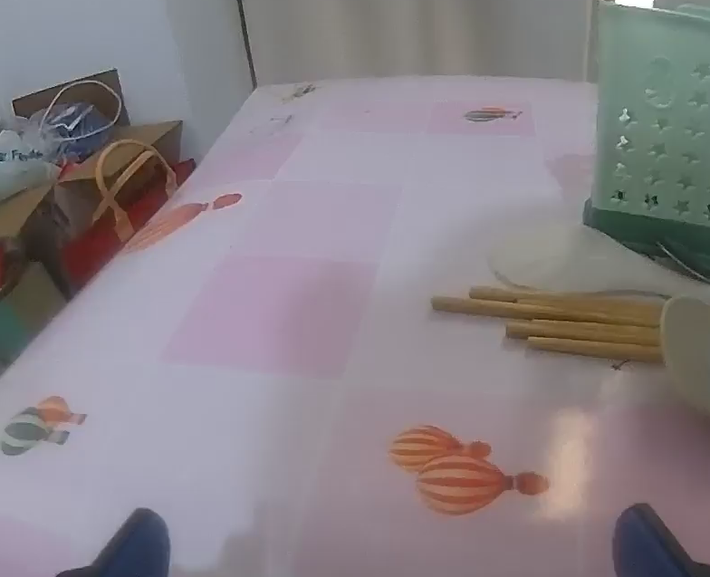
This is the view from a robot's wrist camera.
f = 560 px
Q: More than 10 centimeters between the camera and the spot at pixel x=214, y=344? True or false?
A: True.
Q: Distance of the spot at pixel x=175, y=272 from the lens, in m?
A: From where the picture was taken, the spot at pixel x=175, y=272 is about 0.332 meters away.
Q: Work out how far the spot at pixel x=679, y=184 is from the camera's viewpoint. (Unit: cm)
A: The spot at pixel x=679, y=184 appears at a camera distance of 26.1 centimeters.
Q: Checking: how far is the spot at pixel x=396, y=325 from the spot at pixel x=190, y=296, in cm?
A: The straight-line distance between the spot at pixel x=396, y=325 and the spot at pixel x=190, y=296 is 12.1 centimeters.
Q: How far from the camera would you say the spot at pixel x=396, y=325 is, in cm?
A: The depth of the spot at pixel x=396, y=325 is 26.5 centimeters.
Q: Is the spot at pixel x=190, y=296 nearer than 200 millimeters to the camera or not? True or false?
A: False.
